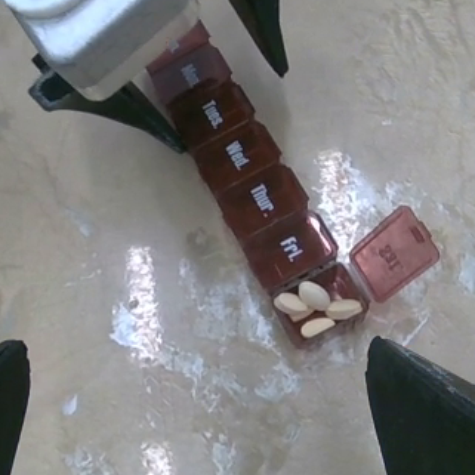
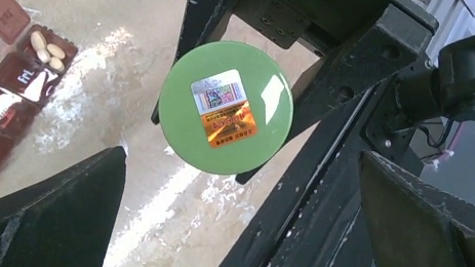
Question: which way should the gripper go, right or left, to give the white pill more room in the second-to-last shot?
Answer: left

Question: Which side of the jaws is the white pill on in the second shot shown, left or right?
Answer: left

